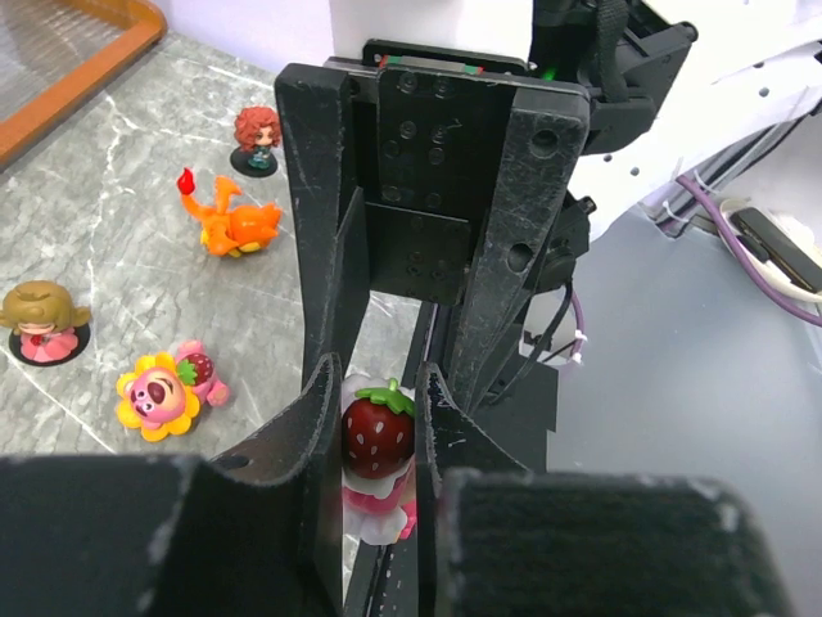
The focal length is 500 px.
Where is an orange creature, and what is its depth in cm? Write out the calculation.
Location: (238, 221)
Edge pixels: (181, 194), (268, 244)
Size in the image = √((268 - 181)² + (244 - 194)²) = 100 px
True size ≈ 7.7 cm
Distance from the camera = focal length · true size / size in the image = 500 · 7.7 / 100 = 38.5 cm
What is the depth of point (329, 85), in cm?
13.8
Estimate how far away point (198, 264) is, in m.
0.421
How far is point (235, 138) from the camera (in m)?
0.480
